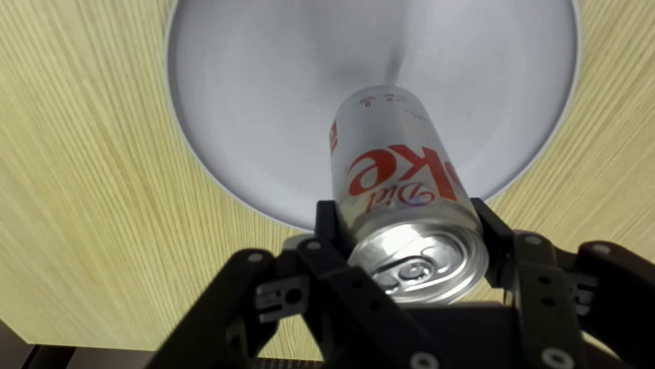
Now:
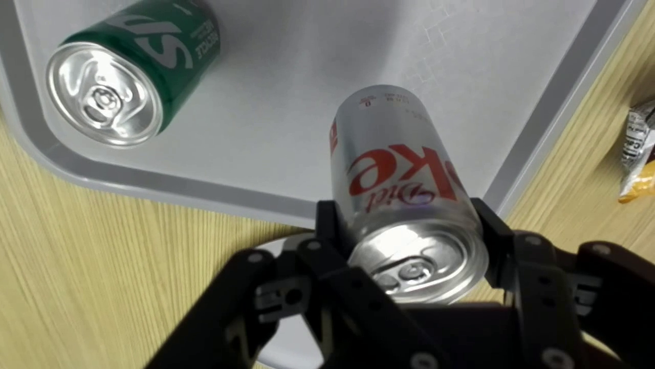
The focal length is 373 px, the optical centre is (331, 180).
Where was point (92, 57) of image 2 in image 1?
out of view
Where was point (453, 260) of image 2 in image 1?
moved
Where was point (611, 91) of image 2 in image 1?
out of view
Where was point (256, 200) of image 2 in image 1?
out of view
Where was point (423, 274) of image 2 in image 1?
moved
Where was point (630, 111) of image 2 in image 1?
out of view
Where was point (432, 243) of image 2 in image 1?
moved
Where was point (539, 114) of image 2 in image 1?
out of view
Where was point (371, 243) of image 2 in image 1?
moved
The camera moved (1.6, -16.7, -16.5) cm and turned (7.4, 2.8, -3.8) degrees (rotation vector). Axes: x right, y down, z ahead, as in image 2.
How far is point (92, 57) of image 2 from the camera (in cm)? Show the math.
Match in image 1: out of view, so can't triangulate
Estimated depth: about 16.8 cm
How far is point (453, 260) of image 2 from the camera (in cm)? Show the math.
Match in image 1: it moved, so can't triangulate
Estimated depth: about 13.4 cm
